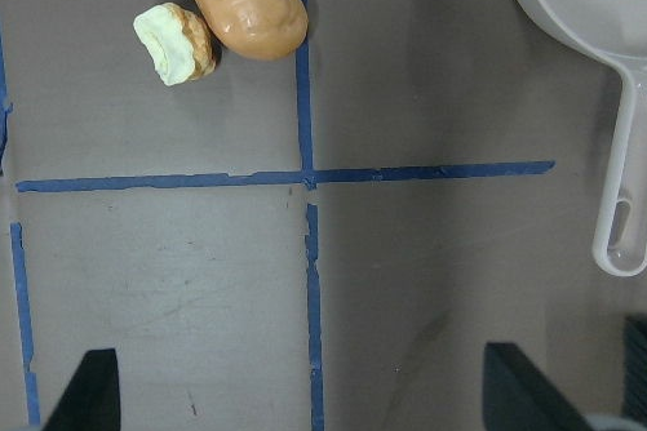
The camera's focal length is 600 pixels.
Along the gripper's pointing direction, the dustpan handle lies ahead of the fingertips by 217 mm.
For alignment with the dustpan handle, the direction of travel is right.
